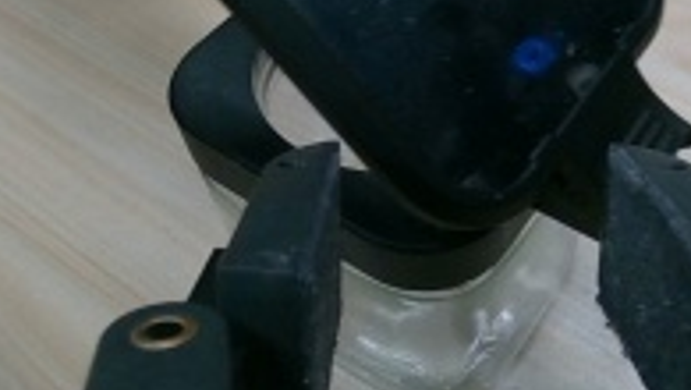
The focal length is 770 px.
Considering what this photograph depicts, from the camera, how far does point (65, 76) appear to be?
27.8 centimetres

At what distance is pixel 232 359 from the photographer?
0.232 ft

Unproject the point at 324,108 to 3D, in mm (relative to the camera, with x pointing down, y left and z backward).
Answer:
(-12, 3, -106)

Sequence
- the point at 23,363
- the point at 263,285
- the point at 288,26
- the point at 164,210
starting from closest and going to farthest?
the point at 263,285 → the point at 288,26 → the point at 23,363 → the point at 164,210

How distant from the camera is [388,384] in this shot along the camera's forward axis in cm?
19.7

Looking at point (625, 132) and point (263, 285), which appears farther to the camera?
point (625, 132)

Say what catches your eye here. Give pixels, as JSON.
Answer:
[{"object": "small clear glass jar", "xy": [437, 352]}]

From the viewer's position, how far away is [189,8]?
29.2 cm

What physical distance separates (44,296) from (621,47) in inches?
6.91

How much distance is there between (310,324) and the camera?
0.075 m

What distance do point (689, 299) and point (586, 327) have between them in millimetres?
136

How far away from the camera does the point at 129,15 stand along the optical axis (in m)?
0.293

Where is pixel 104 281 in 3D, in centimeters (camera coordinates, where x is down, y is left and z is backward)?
(2.4, 6.8, -22.6)

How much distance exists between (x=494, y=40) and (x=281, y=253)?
0.174 ft

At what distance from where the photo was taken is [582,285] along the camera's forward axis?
20.6 cm

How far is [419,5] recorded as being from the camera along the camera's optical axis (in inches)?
4.21

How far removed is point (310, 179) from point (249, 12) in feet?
0.084

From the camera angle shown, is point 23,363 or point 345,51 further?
point 23,363
